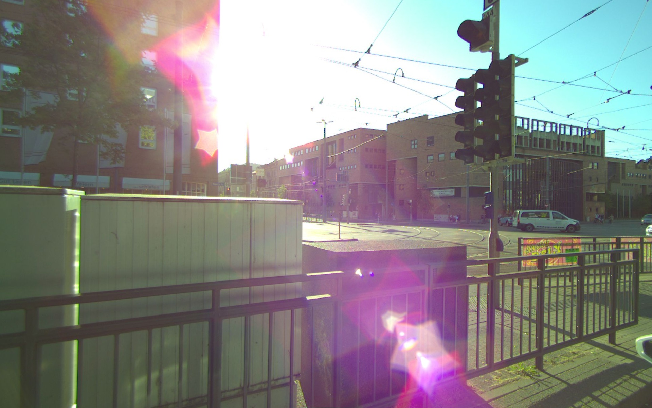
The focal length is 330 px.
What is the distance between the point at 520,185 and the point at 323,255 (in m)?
65.5

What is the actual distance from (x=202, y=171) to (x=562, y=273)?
2529 centimetres

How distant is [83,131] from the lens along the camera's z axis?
37.2 ft

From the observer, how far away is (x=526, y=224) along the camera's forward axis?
98.0ft

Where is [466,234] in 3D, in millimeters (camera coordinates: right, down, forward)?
(9106, 1739, 22024)

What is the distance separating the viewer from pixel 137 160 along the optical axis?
2492 centimetres

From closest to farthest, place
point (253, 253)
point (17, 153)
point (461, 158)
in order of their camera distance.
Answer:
point (461, 158) < point (253, 253) < point (17, 153)

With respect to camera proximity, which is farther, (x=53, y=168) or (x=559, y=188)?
(x=559, y=188)

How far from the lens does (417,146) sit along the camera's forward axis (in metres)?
70.7

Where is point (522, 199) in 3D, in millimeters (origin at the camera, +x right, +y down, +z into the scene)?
(37599, -1406, 64887)

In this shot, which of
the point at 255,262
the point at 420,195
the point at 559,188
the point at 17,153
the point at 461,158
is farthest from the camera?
the point at 559,188

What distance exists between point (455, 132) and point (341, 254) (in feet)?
23.2

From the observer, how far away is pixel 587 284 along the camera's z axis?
690cm

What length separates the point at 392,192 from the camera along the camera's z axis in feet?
227

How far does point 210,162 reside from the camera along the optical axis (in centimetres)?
2738

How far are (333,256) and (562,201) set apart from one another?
240 ft

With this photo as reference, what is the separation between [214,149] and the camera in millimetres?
27555

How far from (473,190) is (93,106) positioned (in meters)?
67.7

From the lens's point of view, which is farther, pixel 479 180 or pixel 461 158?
pixel 479 180

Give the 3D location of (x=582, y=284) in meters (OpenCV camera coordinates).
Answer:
(5.20, 1.54, 6.86)

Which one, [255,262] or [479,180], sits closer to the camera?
[255,262]

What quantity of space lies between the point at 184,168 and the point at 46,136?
9.49 metres

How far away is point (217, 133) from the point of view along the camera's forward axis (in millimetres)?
27660
